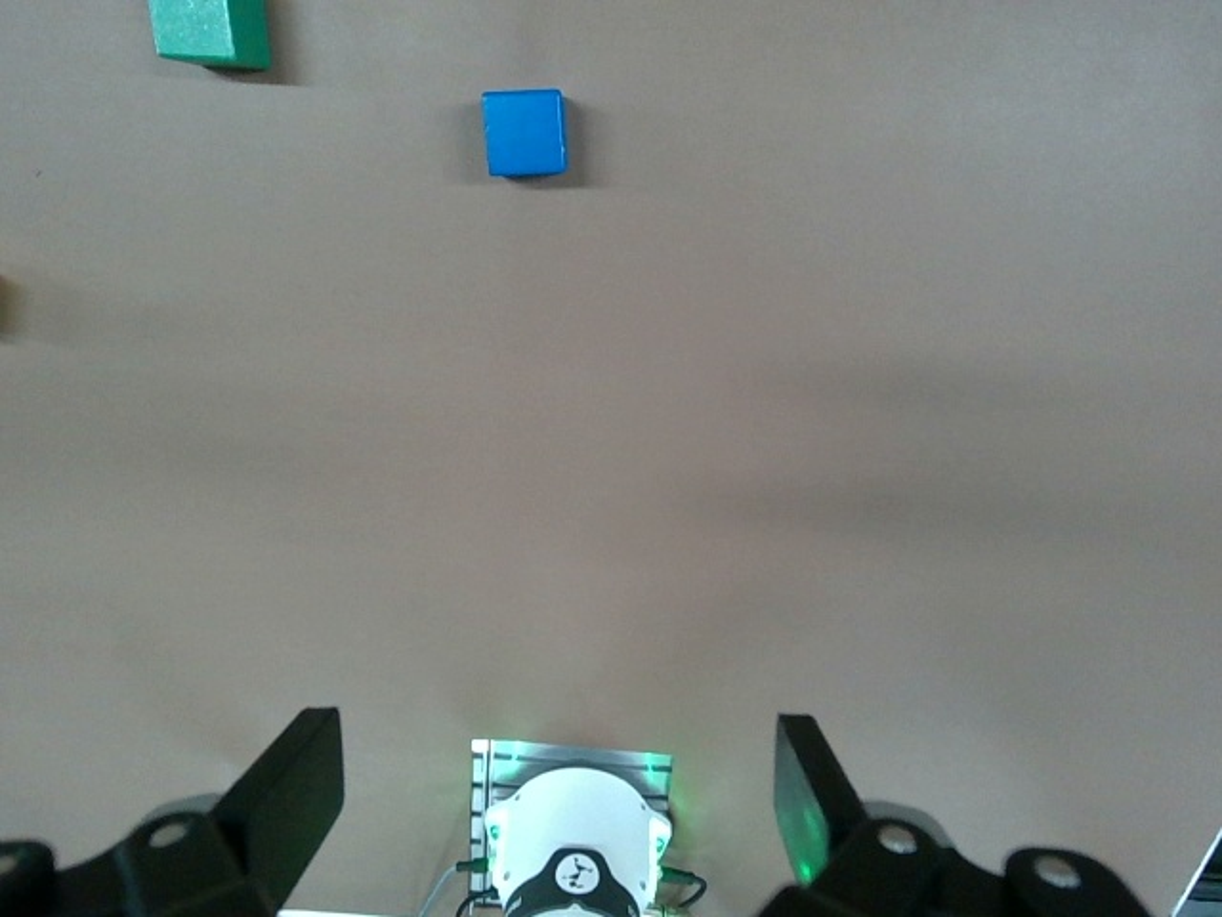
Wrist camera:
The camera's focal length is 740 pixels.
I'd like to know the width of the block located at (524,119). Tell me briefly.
5.0 centimeters
